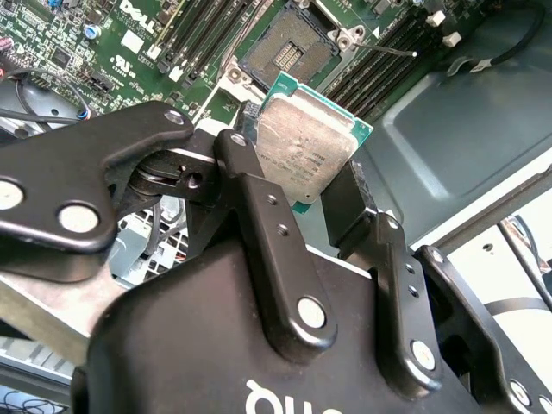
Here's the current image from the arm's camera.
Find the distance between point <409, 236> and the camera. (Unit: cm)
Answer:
roughly 19.5 centimeters
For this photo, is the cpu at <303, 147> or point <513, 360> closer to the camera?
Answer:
point <513, 360>
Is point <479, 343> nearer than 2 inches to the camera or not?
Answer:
no
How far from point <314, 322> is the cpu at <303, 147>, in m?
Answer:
roughly 0.097 meters
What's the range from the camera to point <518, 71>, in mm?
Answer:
roughly 204 millimeters
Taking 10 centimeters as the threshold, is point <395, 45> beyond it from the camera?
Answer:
yes
